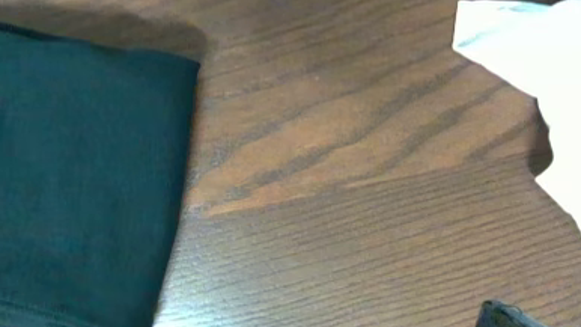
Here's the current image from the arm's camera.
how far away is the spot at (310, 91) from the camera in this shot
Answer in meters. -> approximately 0.264 meters
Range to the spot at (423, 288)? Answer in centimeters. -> approximately 26.5 centimeters
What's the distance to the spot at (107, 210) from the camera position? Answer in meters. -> approximately 0.243 meters
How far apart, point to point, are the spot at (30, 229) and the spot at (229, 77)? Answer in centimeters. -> approximately 12.9 centimeters
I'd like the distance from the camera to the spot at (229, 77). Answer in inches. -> approximately 10.2 inches
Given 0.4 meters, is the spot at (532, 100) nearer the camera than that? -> yep
